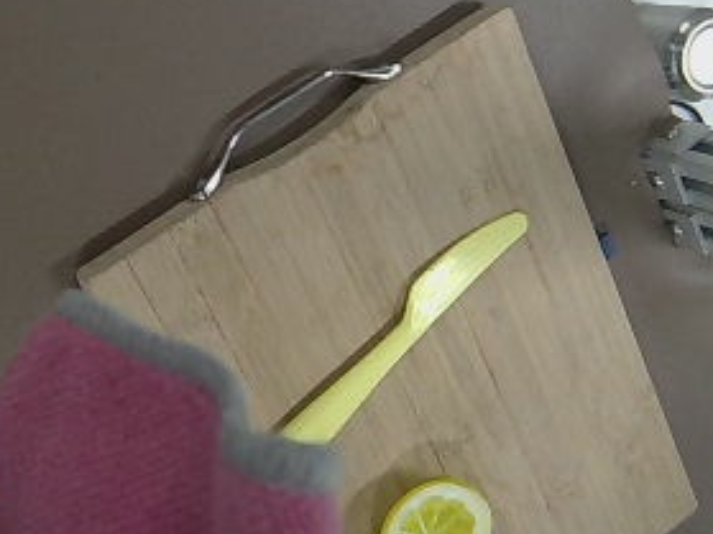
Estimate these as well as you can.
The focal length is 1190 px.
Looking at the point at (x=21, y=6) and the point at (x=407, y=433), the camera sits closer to the point at (x=21, y=6).
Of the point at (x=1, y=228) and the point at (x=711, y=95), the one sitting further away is the point at (x=711, y=95).
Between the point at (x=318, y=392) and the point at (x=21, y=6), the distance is 226 millimeters.
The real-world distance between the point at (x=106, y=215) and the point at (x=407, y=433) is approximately 192 millimeters.
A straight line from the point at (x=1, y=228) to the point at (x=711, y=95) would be 451 millimeters long.
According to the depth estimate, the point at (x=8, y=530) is 190 millimeters from the camera.
